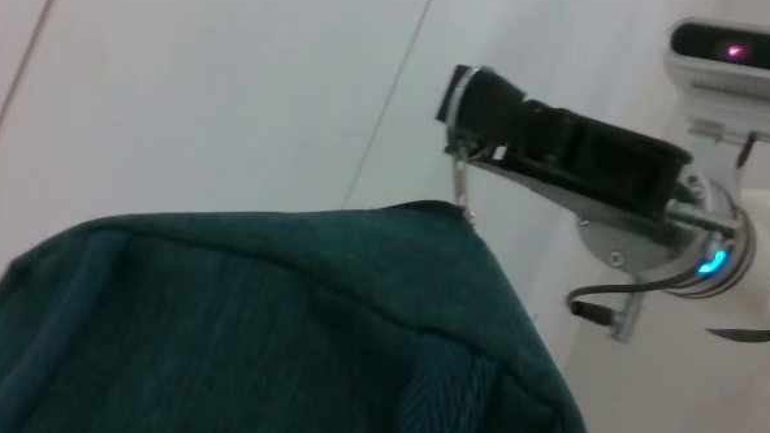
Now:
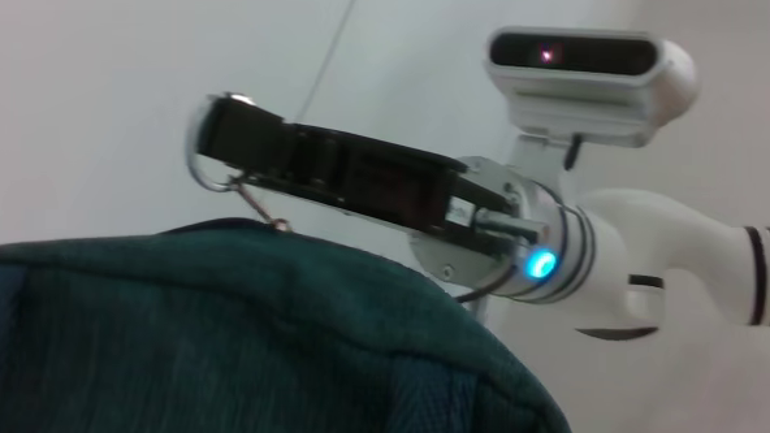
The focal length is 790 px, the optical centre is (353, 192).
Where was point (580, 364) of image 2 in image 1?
[684, 338]
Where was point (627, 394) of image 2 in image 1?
[735, 369]
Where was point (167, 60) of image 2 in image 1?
[274, 47]
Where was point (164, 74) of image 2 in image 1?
[272, 61]
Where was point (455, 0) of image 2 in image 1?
out of view
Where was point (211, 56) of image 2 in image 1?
[315, 41]
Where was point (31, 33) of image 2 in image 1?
[152, 28]
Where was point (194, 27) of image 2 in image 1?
[299, 14]
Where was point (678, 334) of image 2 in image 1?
out of view
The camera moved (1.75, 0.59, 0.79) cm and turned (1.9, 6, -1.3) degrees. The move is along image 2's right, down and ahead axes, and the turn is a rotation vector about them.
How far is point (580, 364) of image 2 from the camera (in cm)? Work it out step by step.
In image 1: (684, 338)
Lens distortion: small
Corrected for the turn = (684, 338) rotated by (-1.9, -6, 1.3) degrees = (589, 366)
Parallax in x = 589 - 580 = 9 px, too small to triangulate
Depth by eye: about 170.2 cm
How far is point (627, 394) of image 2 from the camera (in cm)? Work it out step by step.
In image 1: (735, 369)
Lens distortion: small
Corrected for the turn = (735, 369) rotated by (-1.9, -6, 1.3) degrees = (636, 396)
Parallax in x = 636 - 627 = 9 px, too small to triangulate
Depth by eye: about 166.2 cm
